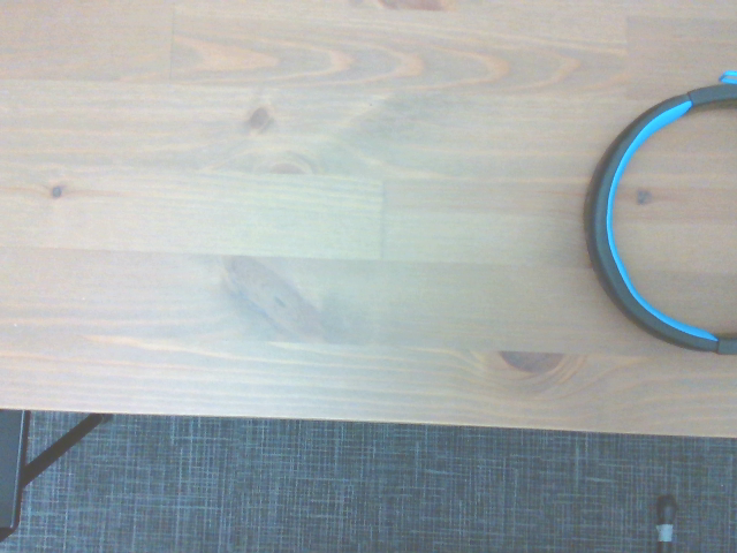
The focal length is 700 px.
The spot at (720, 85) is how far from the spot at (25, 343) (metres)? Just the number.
0.399
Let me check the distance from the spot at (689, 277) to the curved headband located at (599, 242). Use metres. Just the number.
0.056
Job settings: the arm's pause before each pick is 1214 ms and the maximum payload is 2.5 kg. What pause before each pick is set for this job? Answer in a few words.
1214 ms
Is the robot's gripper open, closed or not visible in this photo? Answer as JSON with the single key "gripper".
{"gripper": "not visible"}
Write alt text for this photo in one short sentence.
A dark curved band with a bright blue lining rests on a pale wooden surface, partly cut off at the right edge.
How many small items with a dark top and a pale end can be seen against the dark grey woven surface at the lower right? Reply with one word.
One
